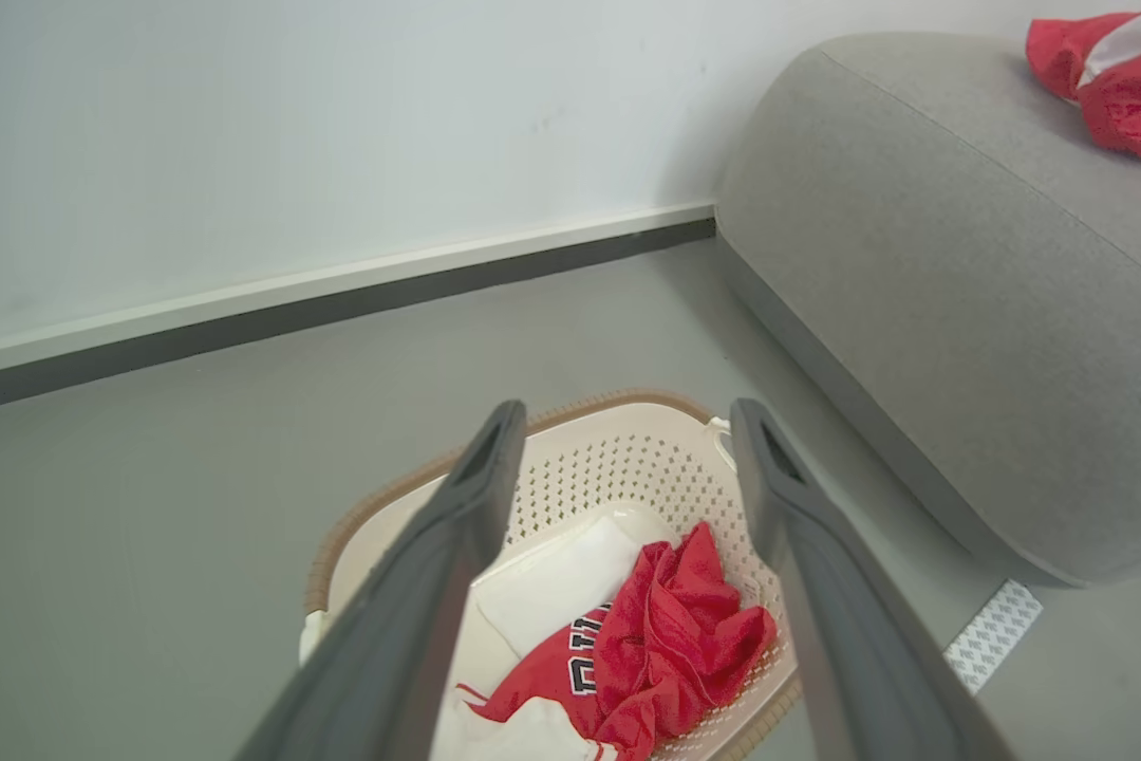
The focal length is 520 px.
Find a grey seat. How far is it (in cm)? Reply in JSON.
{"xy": [999, 316], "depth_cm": 38.0}
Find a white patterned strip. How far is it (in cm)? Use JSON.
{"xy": [994, 633], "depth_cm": 47.9}
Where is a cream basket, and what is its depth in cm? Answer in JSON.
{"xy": [620, 464], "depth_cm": 44.2}
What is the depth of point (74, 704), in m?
0.32
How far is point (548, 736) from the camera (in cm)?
32.6
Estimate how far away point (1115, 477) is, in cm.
34.6
